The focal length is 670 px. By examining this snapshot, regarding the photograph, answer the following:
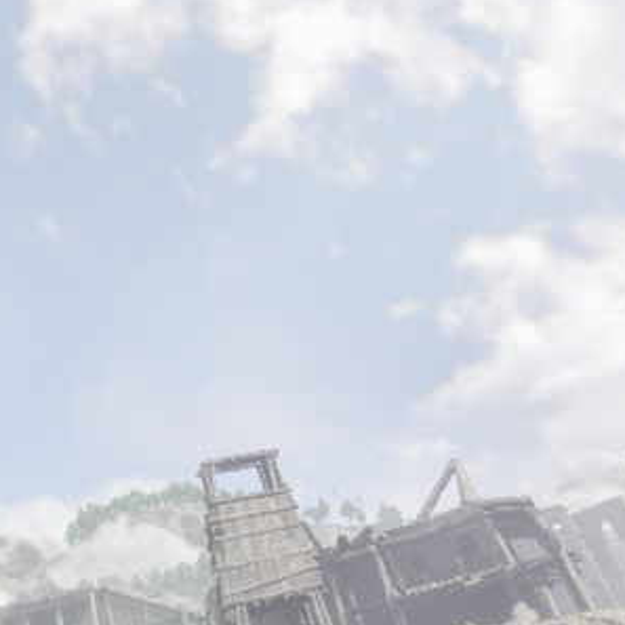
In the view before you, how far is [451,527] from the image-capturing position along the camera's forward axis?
3157 centimetres

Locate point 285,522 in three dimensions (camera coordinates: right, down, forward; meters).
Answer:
(-1.25, 8.36, 25.40)

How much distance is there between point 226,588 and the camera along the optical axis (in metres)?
23.6

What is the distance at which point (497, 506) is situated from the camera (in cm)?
3147

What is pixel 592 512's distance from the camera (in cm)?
7763

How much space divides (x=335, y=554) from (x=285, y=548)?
7422 millimetres

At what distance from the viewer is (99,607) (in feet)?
135

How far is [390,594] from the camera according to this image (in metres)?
29.0

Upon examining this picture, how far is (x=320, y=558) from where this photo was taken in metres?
31.6

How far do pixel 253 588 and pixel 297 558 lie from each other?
2011 millimetres

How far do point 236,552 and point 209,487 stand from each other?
2772 millimetres

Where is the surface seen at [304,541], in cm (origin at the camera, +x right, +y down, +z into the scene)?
(-52, 895, 2510)

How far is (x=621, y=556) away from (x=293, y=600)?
57.3 metres

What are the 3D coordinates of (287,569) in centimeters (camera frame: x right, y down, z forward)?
(-112, 974, 2435)

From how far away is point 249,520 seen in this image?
25.2m

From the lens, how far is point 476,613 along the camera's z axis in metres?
29.7
